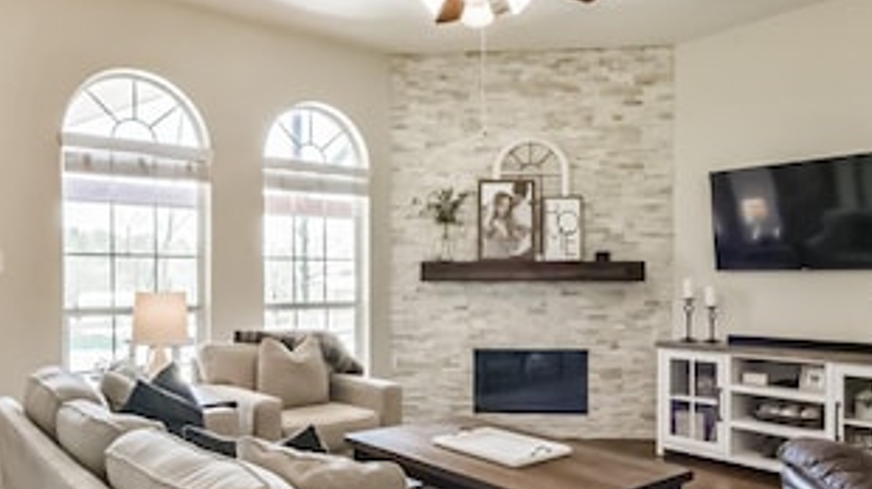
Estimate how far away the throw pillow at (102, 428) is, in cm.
218.9
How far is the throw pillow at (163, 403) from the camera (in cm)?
285.9
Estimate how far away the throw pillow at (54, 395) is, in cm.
265.0
